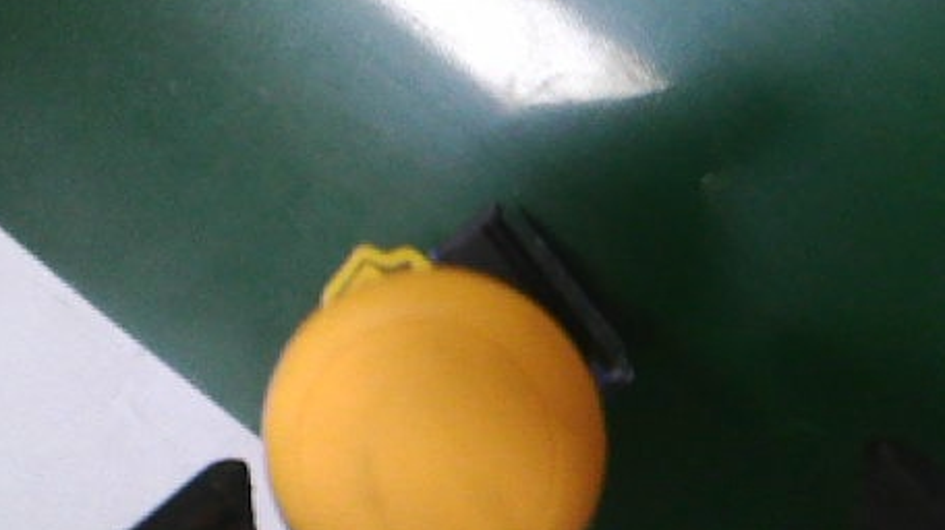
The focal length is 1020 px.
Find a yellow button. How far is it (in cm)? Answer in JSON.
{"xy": [434, 425], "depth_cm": 10.7}
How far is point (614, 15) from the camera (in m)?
0.176
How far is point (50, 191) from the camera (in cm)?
19.1
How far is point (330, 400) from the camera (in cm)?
10.9
